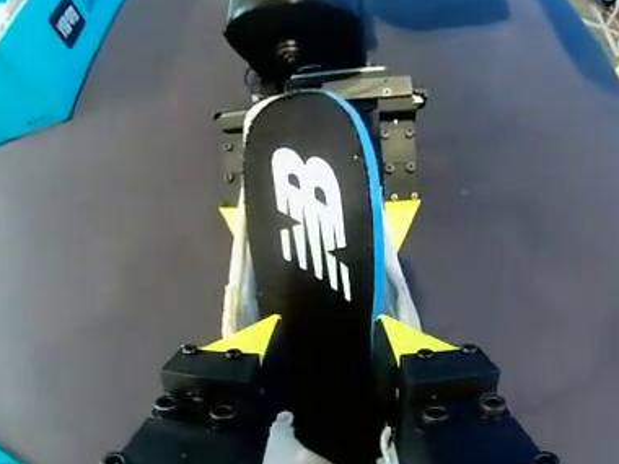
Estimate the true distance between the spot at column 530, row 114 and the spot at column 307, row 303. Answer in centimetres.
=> Roughly 25.9 cm.
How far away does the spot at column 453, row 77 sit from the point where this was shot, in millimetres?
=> Roughly 264 mm.
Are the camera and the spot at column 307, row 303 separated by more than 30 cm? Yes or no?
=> No.
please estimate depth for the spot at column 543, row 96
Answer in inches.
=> Roughly 9.7 in.
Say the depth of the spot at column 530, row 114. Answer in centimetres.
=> Roughly 24.4 cm.
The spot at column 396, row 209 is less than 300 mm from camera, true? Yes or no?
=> Yes.
